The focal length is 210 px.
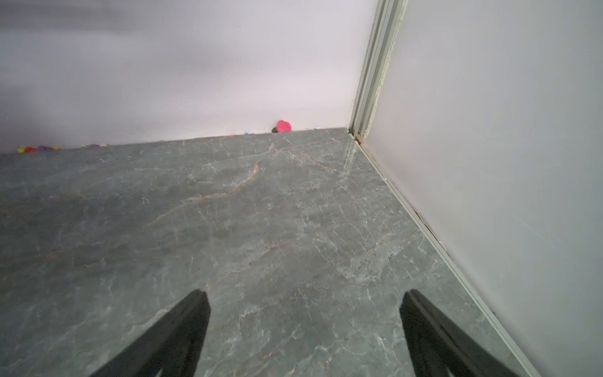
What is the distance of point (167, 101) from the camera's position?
14.98 inches

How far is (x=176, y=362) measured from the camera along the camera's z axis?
0.078 metres

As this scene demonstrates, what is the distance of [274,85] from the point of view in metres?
0.426

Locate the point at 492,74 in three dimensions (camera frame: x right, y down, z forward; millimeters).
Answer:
(231, -123, 257)

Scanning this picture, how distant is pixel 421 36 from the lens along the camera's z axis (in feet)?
1.145

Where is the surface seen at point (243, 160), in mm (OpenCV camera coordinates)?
(-109, -40, 391)

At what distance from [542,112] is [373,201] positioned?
207 mm

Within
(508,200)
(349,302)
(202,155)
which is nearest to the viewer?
(349,302)

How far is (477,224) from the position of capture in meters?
0.292

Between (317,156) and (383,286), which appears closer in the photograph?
(383,286)

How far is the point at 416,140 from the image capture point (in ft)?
1.272

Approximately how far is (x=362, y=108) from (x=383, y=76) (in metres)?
0.081

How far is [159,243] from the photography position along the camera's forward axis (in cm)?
26.1

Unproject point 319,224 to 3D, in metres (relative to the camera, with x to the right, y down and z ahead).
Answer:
(0.024, 0.055, 0.304)

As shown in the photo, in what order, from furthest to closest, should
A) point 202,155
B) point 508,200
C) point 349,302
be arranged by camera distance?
point 202,155
point 508,200
point 349,302

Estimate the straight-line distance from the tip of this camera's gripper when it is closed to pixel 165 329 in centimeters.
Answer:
5.3

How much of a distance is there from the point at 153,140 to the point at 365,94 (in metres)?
0.462

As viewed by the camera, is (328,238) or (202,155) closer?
(328,238)

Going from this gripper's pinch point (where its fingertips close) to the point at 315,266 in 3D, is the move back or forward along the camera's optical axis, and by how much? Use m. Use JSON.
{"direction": "forward", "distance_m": 0.163}

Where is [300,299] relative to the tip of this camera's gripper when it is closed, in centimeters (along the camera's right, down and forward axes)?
(-0.4, 6.8, 13.5)

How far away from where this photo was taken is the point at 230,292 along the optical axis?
0.229 metres

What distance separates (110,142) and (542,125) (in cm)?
64.5

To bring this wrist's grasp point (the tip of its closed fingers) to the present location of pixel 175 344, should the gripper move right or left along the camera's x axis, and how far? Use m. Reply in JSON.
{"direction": "left", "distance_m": 0.045}

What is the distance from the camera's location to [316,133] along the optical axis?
47.8cm

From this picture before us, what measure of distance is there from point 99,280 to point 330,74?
476 millimetres

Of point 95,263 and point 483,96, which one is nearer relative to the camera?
point 95,263

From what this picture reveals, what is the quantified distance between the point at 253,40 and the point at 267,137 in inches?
6.44
